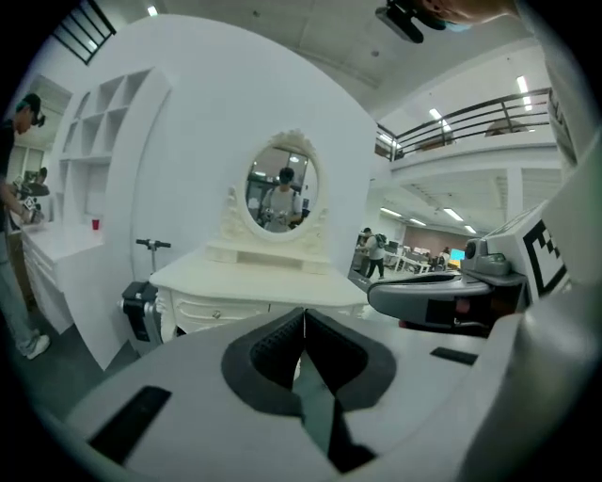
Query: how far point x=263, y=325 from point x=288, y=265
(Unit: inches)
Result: Approximately 31.4in.
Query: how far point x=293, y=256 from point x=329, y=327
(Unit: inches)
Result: Approximately 30.1in.
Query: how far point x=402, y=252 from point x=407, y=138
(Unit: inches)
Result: Approximately 178.9in.
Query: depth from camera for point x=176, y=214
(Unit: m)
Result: Somewhere near 0.697m.
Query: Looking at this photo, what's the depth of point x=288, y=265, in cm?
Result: Close to 86.4cm.
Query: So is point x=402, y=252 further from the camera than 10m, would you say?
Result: No
